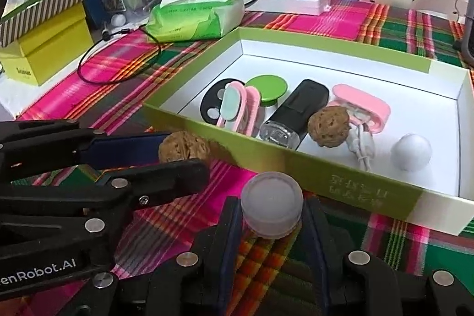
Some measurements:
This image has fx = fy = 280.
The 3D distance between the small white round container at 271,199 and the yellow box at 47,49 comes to 0.484 metres.
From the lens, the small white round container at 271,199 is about 0.120 metres away.
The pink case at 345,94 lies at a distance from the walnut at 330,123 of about 0.034 metres.
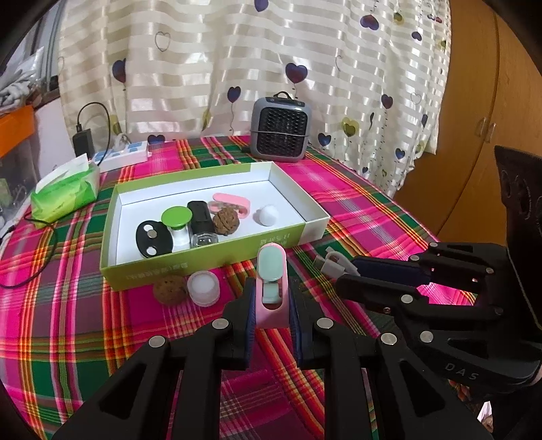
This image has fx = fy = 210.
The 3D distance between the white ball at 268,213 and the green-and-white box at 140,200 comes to 0.182 metres.
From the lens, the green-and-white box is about 0.250 metres away.
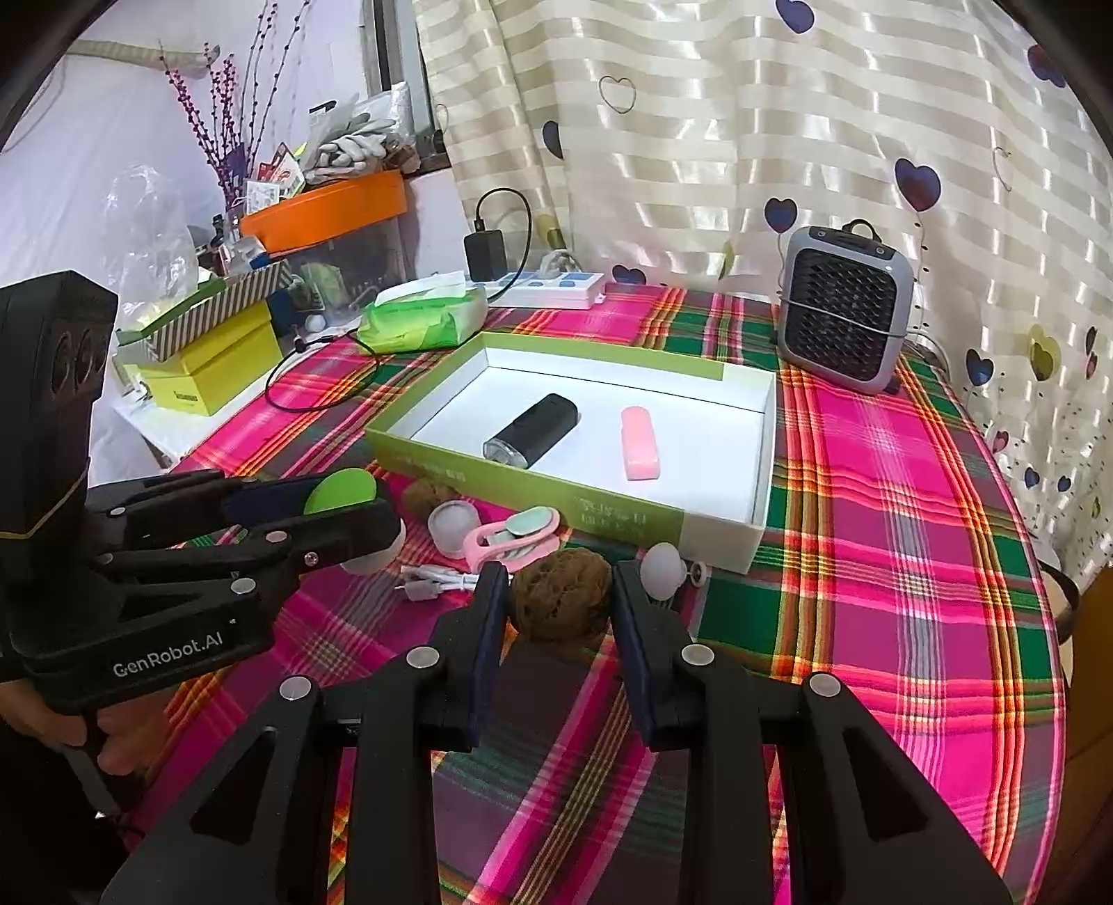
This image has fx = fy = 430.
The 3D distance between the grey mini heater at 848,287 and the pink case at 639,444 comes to 0.232 metres.
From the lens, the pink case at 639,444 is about 0.241 metres away.
